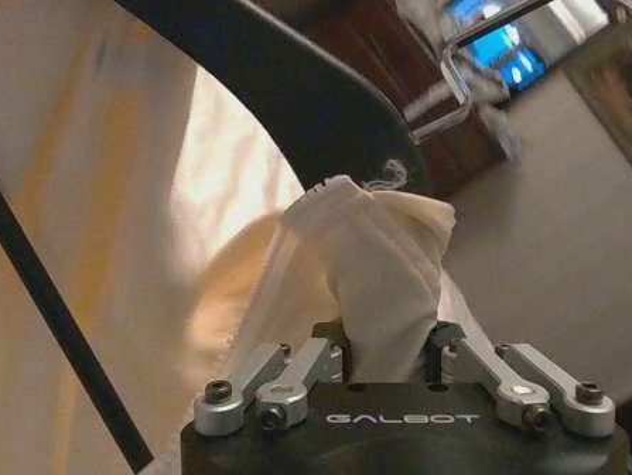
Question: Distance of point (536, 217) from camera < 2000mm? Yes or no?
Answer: No.

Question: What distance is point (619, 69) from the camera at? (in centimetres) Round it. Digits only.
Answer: 293

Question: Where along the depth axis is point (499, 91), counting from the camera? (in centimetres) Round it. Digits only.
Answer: 283

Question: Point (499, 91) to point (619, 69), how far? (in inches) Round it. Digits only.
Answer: 30

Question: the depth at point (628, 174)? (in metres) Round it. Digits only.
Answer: 3.02

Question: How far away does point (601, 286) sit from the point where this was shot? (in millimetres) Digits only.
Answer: 3187

